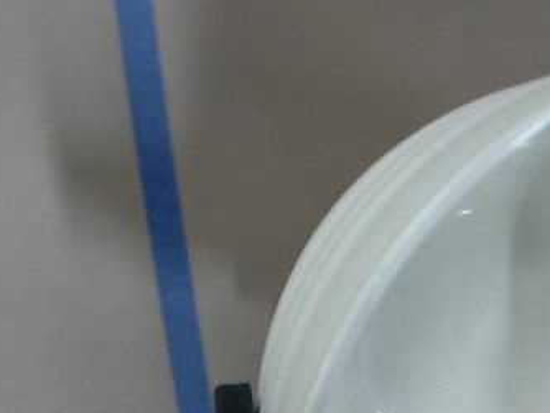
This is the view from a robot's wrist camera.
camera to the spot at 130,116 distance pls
~20.5 centimetres
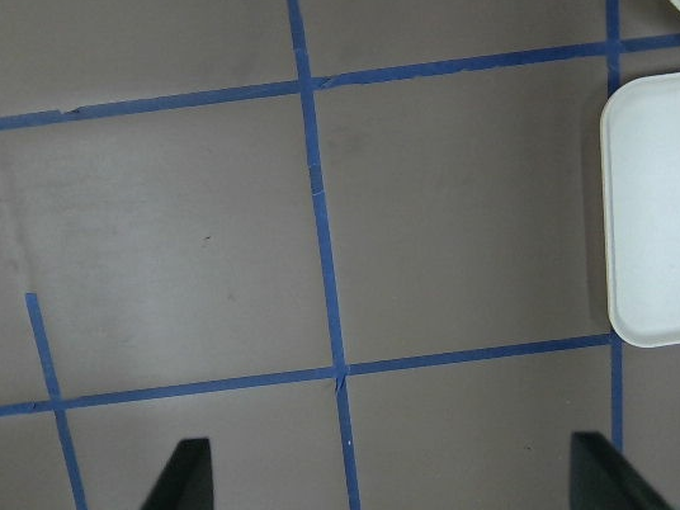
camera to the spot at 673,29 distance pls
~44.3 centimetres
